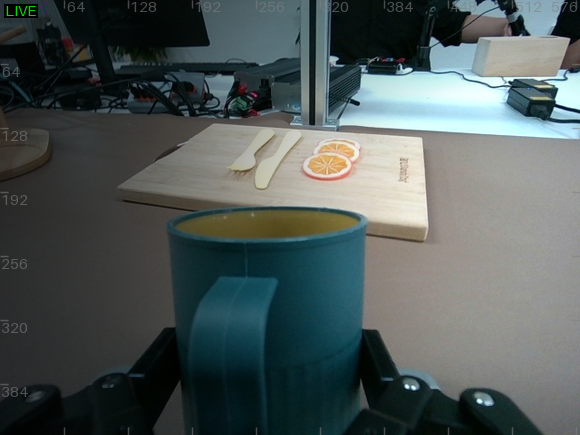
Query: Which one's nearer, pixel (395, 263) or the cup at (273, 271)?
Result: cup at (273, 271)
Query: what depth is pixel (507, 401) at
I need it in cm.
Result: 10.0
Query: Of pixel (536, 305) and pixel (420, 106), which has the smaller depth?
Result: pixel (536, 305)
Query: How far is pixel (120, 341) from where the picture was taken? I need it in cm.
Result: 23.1
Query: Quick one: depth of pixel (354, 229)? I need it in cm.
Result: 11.7
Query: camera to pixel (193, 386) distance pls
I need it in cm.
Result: 9.7
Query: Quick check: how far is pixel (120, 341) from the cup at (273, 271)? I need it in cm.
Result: 18.1
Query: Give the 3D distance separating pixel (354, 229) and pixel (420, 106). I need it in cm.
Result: 70.1
